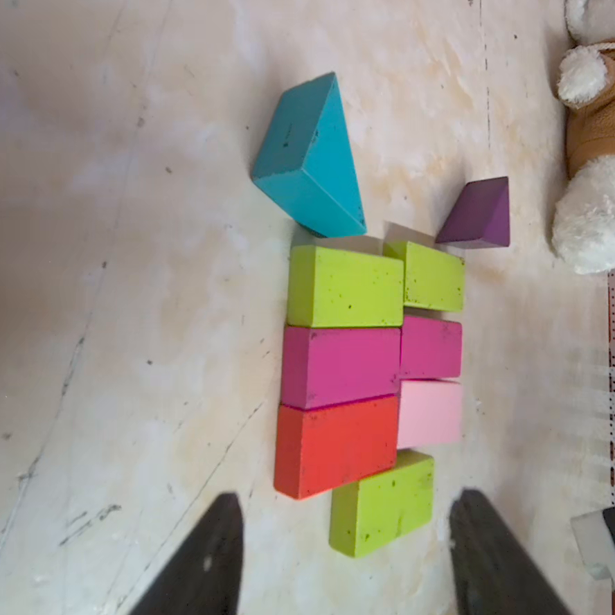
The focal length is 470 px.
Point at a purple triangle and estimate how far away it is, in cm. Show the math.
Position in the image: (474, 228)
Edges: (449, 213), (508, 211)
Span in pixels = √((508 − 449)² + (213 − 211)²) = 59 px
Actual span ≈ 3.4 cm
Depth = focal length × actual span / span in pixels = 470 × 3.4 / 59 = 27.1 cm
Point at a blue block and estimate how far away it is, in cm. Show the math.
Position in the image: (304, 173)
Edges: (252, 172), (351, 152)
Span in pixels = √((351 − 252)² + (172 − 152)²) = 101 px
Actual span ≈ 3.7 cm
Depth = focal length × actual span / span in pixels = 470 × 3.7 / 101 = 17.2 cm
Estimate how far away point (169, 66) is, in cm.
15.3
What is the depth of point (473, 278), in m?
0.31
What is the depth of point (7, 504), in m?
0.12
